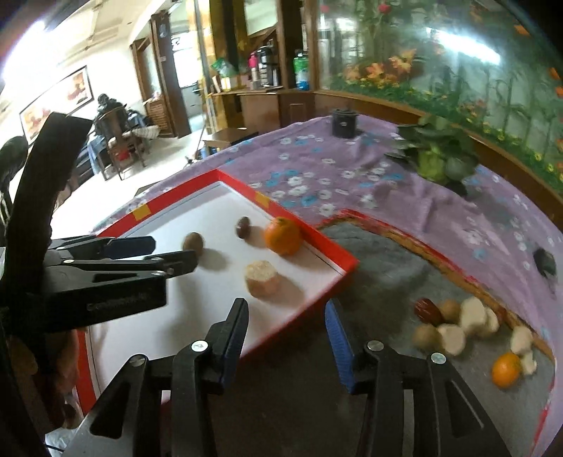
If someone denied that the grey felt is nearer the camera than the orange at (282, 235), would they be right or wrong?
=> wrong
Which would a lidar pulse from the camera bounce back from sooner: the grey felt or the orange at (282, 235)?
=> the grey felt
